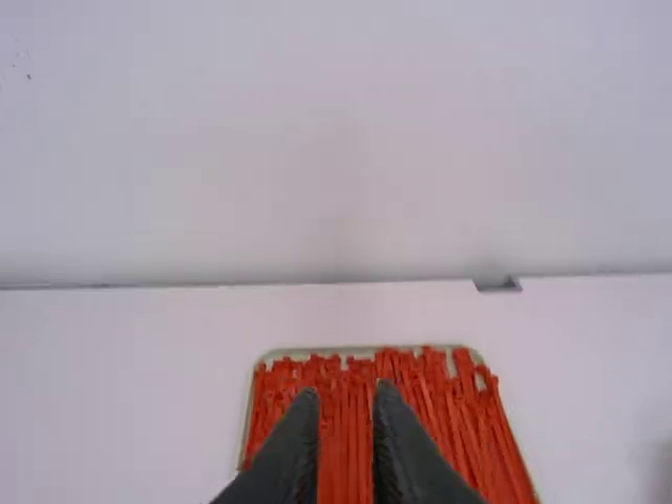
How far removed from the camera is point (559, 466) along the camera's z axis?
14.95 inches

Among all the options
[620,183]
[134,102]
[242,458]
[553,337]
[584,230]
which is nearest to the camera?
[242,458]

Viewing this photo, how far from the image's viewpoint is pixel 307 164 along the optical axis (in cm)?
51.7

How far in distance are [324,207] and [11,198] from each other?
0.40m

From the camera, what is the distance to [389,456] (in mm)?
75

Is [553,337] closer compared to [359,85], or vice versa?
[359,85]

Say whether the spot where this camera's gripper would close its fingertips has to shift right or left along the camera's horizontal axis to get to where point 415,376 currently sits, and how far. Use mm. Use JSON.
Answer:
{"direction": "right", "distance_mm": 75}

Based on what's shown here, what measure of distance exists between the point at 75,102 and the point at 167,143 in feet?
0.34

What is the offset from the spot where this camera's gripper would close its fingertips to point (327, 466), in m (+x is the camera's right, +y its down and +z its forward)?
(-0.017, 0.153, 0.268)

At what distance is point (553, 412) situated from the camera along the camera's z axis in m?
0.43

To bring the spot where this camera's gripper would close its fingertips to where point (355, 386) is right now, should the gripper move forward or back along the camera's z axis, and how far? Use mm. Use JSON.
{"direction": "forward", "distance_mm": 336}

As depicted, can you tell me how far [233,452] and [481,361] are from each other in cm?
28.2

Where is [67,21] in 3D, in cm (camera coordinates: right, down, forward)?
(-28.2, -23.8, 41.3)

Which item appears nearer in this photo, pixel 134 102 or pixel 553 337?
pixel 134 102

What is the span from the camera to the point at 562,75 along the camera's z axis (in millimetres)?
472

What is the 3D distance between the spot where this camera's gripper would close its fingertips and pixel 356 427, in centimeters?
32.5

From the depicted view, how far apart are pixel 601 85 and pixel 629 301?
0.30 meters

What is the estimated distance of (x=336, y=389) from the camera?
427mm

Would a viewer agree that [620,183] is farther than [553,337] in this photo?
Yes

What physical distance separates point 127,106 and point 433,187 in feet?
1.25

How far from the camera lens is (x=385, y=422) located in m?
0.08

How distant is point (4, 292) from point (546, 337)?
2.407 feet

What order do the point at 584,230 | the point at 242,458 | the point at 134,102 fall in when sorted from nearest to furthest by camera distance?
the point at 242,458 < the point at 134,102 < the point at 584,230

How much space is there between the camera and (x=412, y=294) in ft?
1.90

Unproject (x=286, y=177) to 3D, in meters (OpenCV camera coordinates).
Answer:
(-0.076, -0.100, 0.526)

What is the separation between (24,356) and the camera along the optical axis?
47.6cm

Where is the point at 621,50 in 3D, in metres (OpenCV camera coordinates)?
(0.313, -0.233, 0.461)
